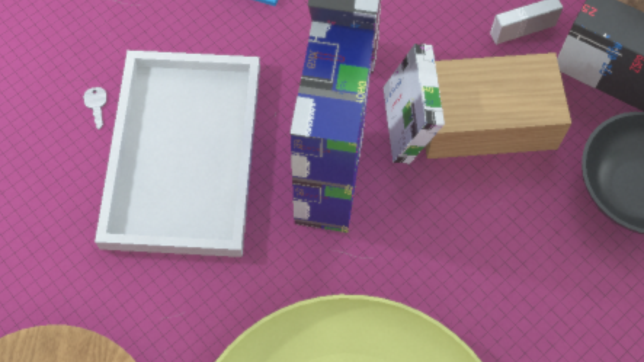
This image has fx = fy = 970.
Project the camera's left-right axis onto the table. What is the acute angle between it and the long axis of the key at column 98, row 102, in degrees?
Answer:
~79°
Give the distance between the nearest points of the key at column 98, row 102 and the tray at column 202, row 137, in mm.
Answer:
~14 mm
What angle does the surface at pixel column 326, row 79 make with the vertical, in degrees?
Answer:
~90°
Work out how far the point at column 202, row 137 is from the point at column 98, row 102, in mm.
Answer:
~94 mm
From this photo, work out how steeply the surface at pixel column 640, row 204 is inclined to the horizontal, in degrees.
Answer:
~0°
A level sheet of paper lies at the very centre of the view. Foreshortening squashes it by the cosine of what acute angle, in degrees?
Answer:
~23°
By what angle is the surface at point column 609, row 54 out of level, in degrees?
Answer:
~90°
